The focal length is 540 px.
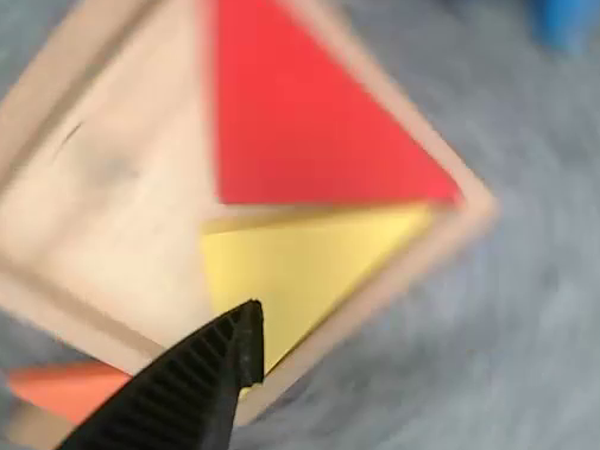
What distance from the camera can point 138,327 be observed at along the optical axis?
0.187 meters

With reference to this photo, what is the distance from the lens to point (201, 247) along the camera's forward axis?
0.569 ft

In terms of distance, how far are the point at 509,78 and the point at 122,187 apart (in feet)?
0.419

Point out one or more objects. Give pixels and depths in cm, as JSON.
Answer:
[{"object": "red triangle", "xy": [296, 105], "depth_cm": 15.4}]

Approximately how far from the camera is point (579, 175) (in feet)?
0.674

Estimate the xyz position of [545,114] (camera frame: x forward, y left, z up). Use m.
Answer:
(0.188, -0.084, 0.038)

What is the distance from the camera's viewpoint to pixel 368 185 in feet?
0.565

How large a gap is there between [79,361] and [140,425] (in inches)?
4.88

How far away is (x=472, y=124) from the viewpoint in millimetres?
184

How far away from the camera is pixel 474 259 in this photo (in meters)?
0.215

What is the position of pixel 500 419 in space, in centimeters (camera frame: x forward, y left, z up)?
(27.2, -10.0, -9.7)

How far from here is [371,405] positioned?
0.812 feet

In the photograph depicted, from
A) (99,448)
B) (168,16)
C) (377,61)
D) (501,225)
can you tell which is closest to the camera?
(99,448)

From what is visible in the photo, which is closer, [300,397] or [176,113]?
[176,113]

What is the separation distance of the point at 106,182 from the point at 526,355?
200 mm

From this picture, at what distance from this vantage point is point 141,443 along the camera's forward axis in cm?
8.4

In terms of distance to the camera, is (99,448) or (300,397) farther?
(300,397)

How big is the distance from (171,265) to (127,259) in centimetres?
1.4
